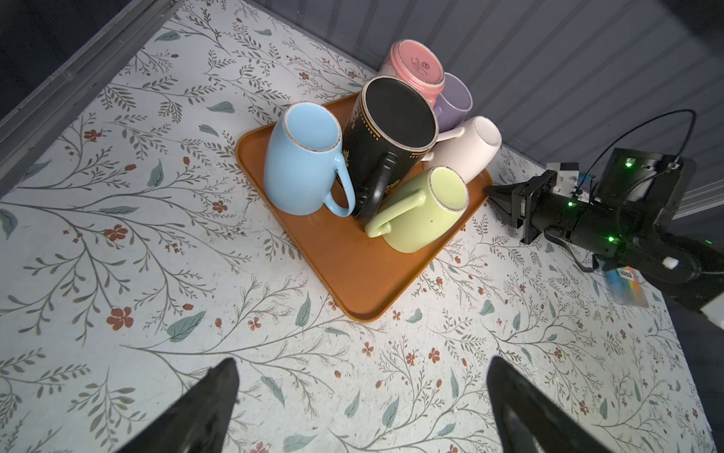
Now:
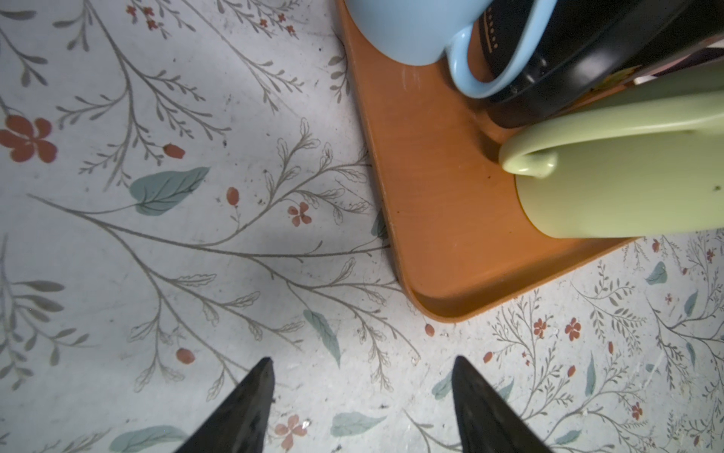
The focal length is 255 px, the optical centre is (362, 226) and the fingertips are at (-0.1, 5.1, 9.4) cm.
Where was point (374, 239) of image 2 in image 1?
[297, 327]
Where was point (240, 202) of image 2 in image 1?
[222, 324]
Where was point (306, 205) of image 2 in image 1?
[257, 318]
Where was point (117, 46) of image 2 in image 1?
[161, 264]
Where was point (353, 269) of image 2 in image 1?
[287, 347]
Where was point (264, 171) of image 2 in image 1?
[233, 305]
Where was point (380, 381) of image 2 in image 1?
[310, 412]
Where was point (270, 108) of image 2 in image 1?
[235, 273]
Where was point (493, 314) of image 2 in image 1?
[377, 357]
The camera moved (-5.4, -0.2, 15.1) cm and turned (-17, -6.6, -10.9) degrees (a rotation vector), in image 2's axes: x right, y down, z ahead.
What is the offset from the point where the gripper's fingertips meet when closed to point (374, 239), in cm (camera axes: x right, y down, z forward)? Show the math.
Match in image 1: (297, 327)
Lens distortion: small
Without the rotation = (297, 327) rotated by (17, 6.6, 10.9) degrees = (321, 236)
Disparity in x = 321 - 374 = -53 px
Pixels from centre = 321 - 362 = -41 px
Depth = (focal length · move right - pixels from centre · move ahead) / disparity = (255 · (-5.4) - (-41) · 15.1) / (-53) = (-1377 - (-619.1)) / (-53) = -757.9 / (-53) = 14.3 cm
Right of the camera = (x - centre x) · depth / focal length = (374 - 362) · 14.3 / 255 = 0.7 cm
Down from the camera = (y - centre y) · depth / focal length = (239 - 226) · 14.3 / 255 = 0.7 cm
Offset = (right, down, depth) - fingertips = (0.7, 0.7, 14.3) - (-0.1, 5.1, 9.4) = (0.8, -4.4, 4.9) cm
Would the fingertips close on that exact spot? no
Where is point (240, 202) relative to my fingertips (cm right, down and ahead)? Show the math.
Match in image 1: (222, 324)
Lens distortion: small, but non-square pixels can throw off triangulation
Depth ≈ 12.7 cm
Right of the camera = (x - centre x) · depth / focal length = (240 - 362) · 12.7 / 255 = -6.1 cm
Down from the camera = (y - centre y) · depth / focal length = (202 - 226) · 12.7 / 255 = -1.2 cm
Offset = (right, down, depth) - fingertips = (-6.1, -1.2, 12.7) - (-0.1, 5.1, 9.4) = (-6.0, -6.3, 3.3) cm
Would the fingertips close on that exact spot? no
